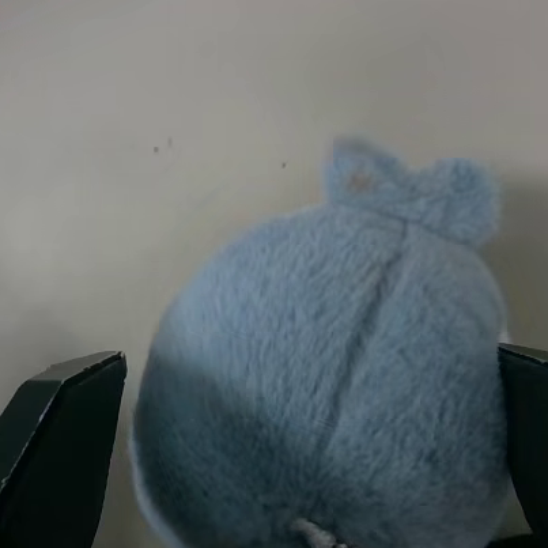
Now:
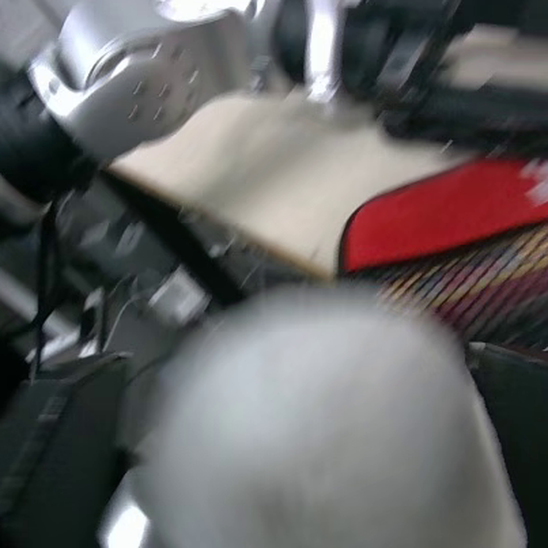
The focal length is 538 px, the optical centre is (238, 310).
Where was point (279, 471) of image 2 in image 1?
moved
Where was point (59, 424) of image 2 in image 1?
on the gripper
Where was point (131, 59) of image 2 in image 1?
out of view
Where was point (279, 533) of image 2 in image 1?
moved
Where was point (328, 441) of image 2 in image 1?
moved
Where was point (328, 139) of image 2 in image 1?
out of view
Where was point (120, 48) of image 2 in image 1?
out of view
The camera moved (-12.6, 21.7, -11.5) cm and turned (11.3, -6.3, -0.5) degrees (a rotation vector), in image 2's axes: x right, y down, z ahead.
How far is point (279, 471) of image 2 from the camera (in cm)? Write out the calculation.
Same point in image 1: it moved, so can't triangulate
Depth ≈ 8.9 cm
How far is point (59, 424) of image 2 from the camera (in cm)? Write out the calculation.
Same point in image 1: it moves with the camera, so can't triangulate
Depth ≈ 7.0 cm
